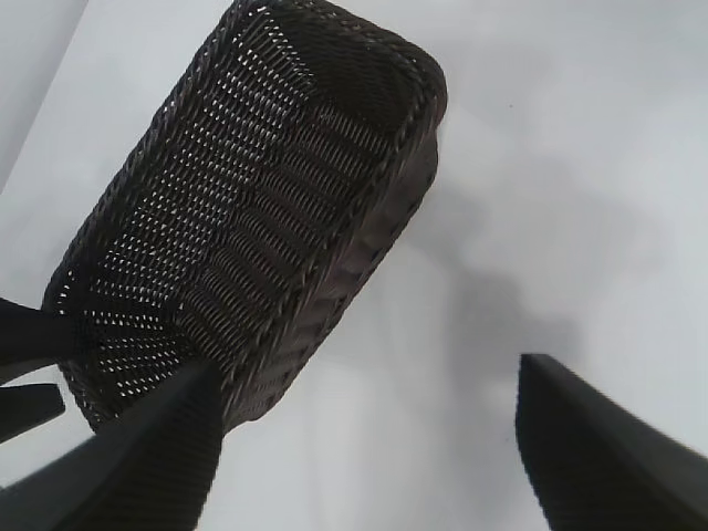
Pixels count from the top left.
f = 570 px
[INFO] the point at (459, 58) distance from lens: 0.385 m
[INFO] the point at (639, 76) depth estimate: 0.323 m
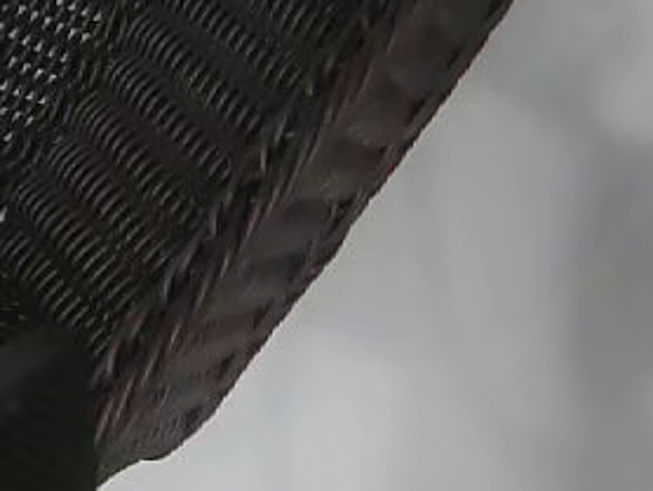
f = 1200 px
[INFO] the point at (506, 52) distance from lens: 0.356 m
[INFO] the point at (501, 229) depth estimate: 0.347 m
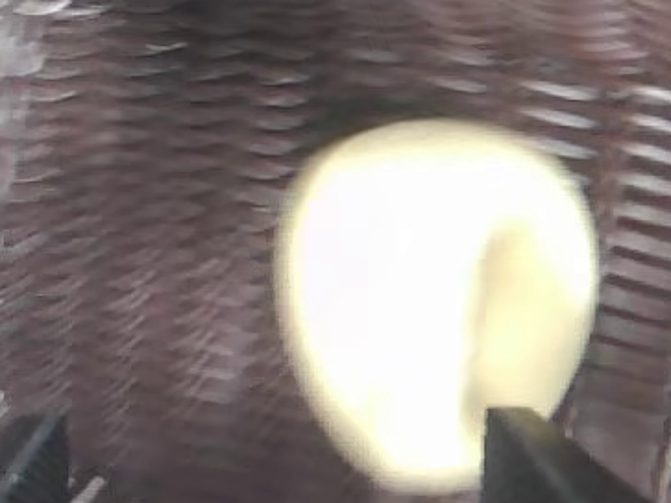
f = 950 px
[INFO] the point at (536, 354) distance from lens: 0.181 m
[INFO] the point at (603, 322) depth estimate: 0.179 m
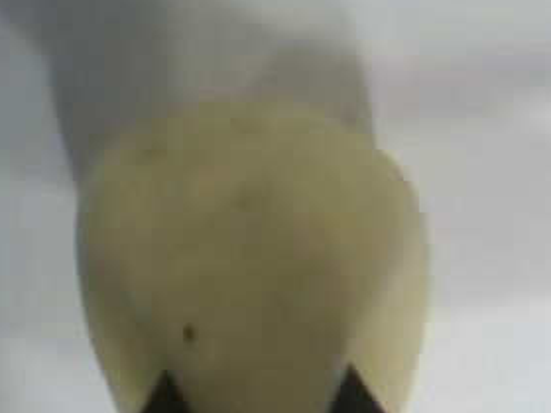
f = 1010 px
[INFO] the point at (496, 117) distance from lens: 0.151 m
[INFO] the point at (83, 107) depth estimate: 0.160 m
